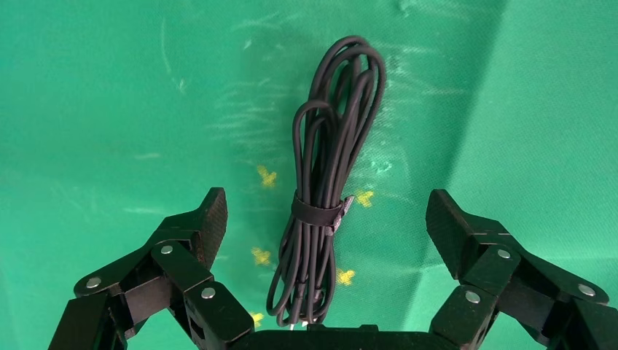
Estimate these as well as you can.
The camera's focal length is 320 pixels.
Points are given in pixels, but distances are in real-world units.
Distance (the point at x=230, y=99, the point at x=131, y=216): 4.5in
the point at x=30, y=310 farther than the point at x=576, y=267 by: 2.8in
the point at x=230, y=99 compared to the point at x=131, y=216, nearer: the point at x=230, y=99
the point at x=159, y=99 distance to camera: 7.8in
